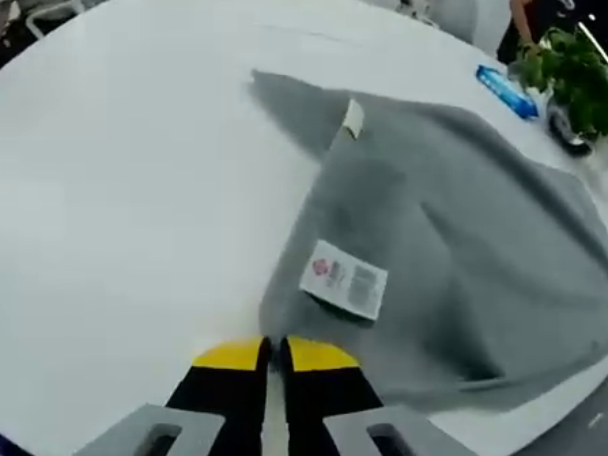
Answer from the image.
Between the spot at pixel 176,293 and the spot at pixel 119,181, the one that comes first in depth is the spot at pixel 176,293.
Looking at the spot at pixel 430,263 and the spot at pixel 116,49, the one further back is the spot at pixel 116,49.
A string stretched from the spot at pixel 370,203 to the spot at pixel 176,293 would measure 5.3 inches.
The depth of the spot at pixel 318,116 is 10.1 inches.
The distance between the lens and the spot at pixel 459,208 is 8.1 inches.
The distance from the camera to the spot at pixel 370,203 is 7.6 inches.
